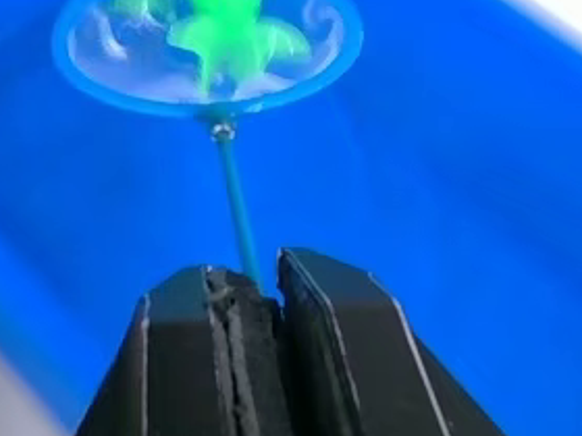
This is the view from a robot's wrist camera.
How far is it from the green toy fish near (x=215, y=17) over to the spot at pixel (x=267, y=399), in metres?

0.155

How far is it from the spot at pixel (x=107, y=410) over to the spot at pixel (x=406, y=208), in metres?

0.216

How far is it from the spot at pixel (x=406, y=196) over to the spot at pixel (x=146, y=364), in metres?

0.216

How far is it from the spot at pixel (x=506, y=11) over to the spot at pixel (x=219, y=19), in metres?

0.097

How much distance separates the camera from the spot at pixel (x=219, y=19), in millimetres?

208

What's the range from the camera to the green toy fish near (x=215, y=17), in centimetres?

20.7

